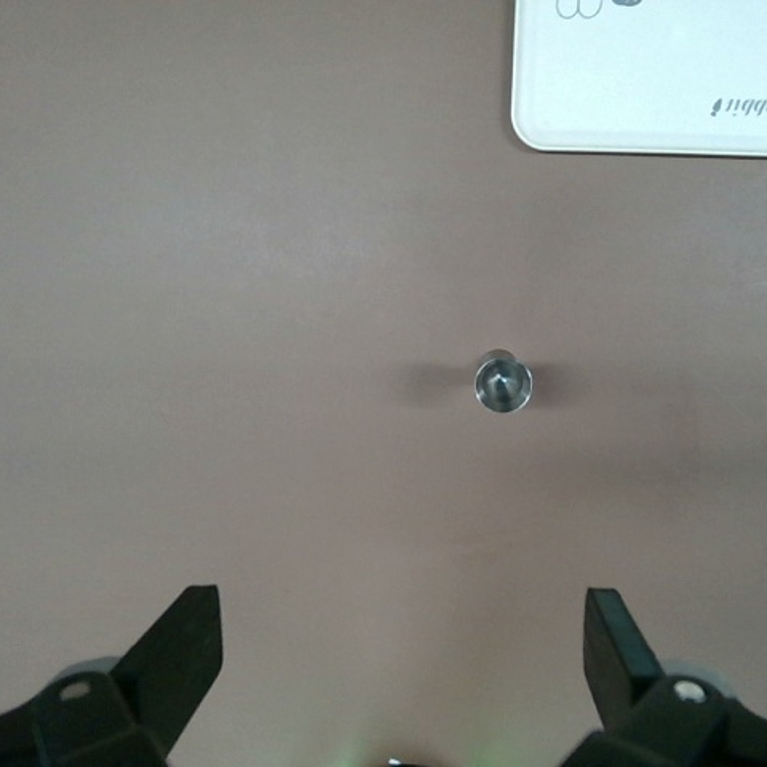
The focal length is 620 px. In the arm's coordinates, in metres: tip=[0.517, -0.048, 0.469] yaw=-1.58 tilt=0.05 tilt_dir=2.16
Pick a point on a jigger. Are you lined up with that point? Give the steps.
Jigger: at (500, 384)
Spot straight below the gripper: (451, 396)
Gap right in the picture ≈ 0.045 m
Gap up in the picture ≈ 0.024 m
Picture right, in the arm's axes = (cos(yaw), sin(yaw)) = (cos(-1.58), sin(-1.58)) = (-0.009, -1.000)
Picture up, in the arm's axes = (-sin(yaw), cos(yaw)) = (1.000, -0.009)
Move = gap right × picture right + gap up × picture up = 0.045 × (-0.009, -1.000) + 0.024 × (1.000, -0.009) = (0.024, -0.045) m
Target = tip + move = (0.517, -0.048) + (0.024, -0.045) = (0.541, -0.093) m
Distance to move = √(0.024² + (-0.045)²) = 0.051 m
Lined up (within 0.02 m)? 0.051 ≥ 0.02, so no
